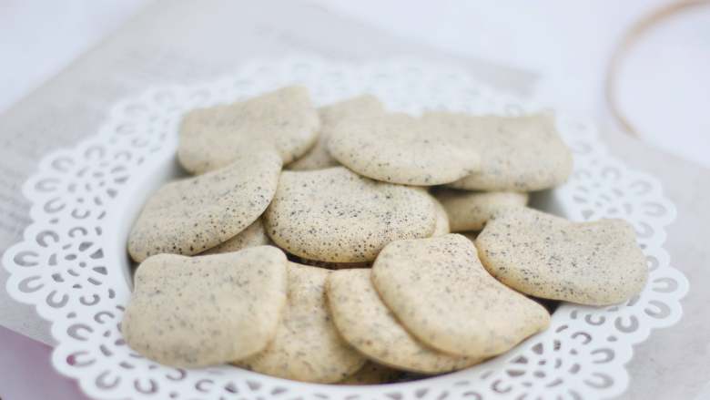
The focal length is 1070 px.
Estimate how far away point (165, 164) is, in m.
0.38
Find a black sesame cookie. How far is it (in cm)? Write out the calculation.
Location: (452, 297)
Opposite edges: (378, 259), (529, 335)
Apparent span = sqrt((529 - 378)^2 + (335 - 259)^2) = 169 px
Physical span ≈ 5.0 cm
Distance = focal length * physical span / apparent span = 1070 * 5.0 / 169 = 31.7 cm
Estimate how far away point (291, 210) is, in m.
0.34
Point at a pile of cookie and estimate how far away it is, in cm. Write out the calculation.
Location: (361, 243)
Opposite edges: (128, 251), (631, 232)
Apparent span = sqrt((631 - 128)^2 + (251 - 232)^2) = 503 px
Physical span ≈ 15.8 cm
Distance = focal length * physical span / apparent span = 1070 * 15.8 / 503 = 33.6 cm
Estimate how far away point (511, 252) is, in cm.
33.5
